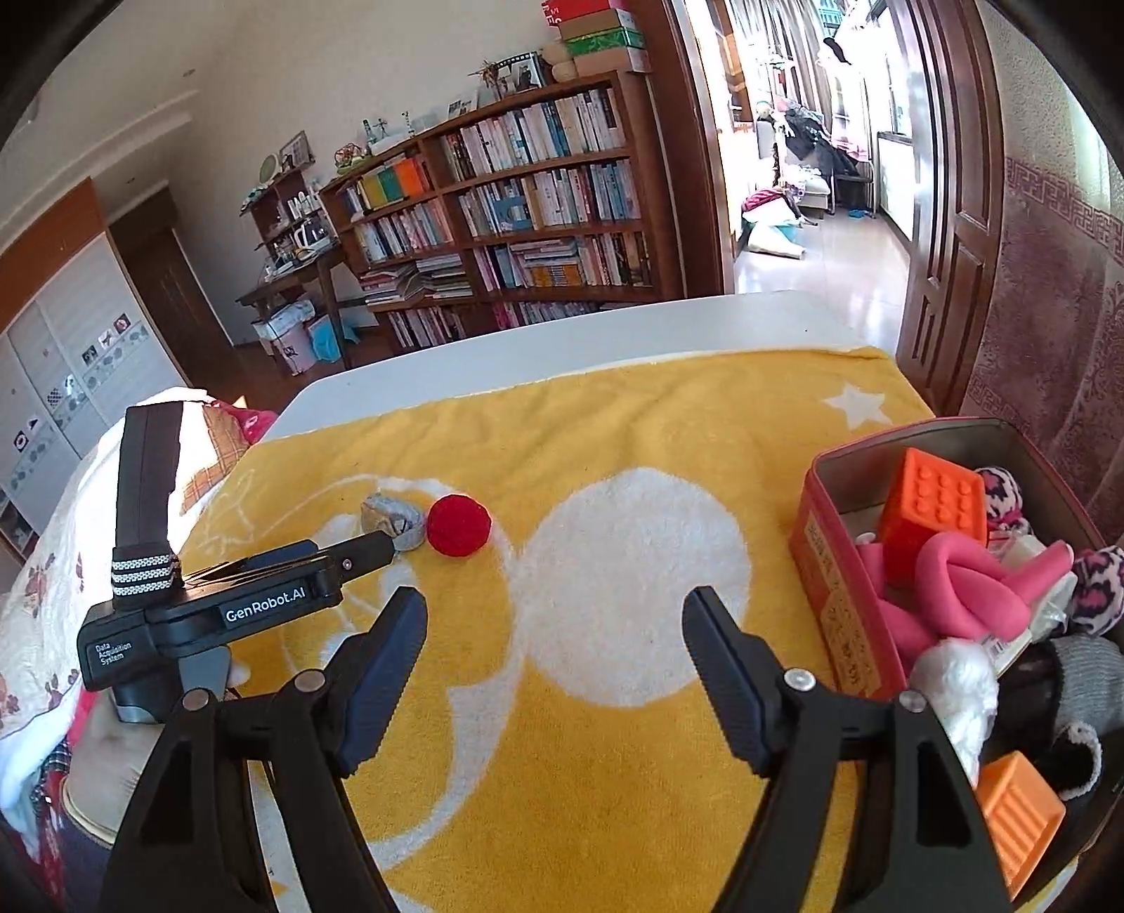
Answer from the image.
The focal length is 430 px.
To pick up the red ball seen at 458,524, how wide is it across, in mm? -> I'd say 40 mm.
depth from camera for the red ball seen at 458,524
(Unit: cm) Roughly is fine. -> The camera is 26 cm from the red ball seen at 458,524.
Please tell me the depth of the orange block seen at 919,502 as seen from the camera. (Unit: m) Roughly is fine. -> It's about 0.15 m away.
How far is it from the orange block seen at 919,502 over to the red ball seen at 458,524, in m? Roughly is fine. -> Roughly 0.26 m in a straight line.
